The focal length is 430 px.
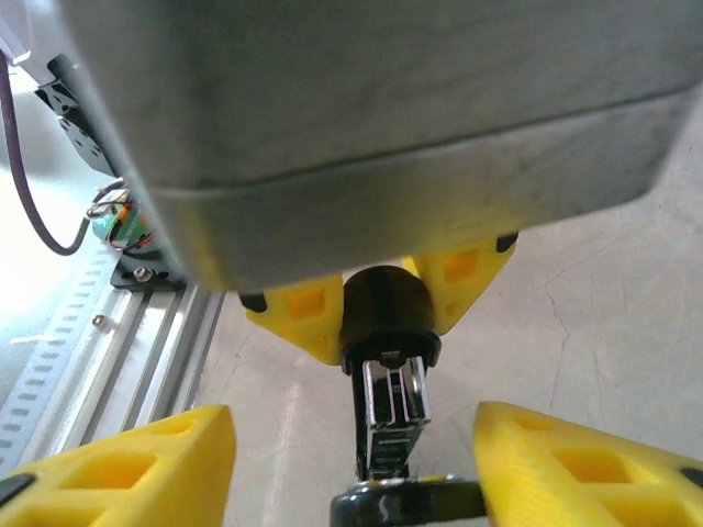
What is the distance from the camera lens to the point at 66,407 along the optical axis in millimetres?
307

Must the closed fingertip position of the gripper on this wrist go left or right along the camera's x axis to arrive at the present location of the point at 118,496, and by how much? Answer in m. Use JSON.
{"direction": "left", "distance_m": 0.033}

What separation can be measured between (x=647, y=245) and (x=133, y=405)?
356 mm

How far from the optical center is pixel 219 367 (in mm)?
297

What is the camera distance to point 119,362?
31.9 centimetres

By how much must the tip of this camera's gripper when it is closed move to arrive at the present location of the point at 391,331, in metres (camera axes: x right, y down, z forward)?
(0.010, -0.018, 0.018)

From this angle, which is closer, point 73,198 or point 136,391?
point 136,391

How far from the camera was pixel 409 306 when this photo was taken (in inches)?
4.46

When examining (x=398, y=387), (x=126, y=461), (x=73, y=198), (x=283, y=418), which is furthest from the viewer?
(x=73, y=198)

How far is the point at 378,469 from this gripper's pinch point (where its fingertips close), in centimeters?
4.9

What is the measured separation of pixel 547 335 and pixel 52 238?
0.352 metres

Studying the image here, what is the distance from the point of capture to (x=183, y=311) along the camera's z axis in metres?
0.331

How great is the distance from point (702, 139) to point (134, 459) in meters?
0.392

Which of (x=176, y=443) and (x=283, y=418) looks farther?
(x=283, y=418)

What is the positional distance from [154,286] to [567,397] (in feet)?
0.984

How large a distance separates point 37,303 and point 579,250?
1.431 ft

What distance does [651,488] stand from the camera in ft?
0.191

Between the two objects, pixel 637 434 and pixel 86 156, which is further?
pixel 86 156

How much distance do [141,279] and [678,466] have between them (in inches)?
13.94

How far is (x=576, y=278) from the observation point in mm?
271

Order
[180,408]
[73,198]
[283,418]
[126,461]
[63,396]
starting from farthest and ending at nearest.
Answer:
[73,198], [63,396], [180,408], [283,418], [126,461]

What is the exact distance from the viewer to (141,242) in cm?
36.9

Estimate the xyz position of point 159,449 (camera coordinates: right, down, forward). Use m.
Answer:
(-0.031, 0.031, 0.071)

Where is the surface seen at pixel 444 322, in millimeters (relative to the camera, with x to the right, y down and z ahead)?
(29, 17, 126)

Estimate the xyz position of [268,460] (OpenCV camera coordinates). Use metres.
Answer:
(-0.046, 0.115, 0.253)

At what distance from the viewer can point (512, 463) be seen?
73 millimetres

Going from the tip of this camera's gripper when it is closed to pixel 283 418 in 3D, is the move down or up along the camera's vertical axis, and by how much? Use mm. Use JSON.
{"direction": "down", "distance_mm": 60}
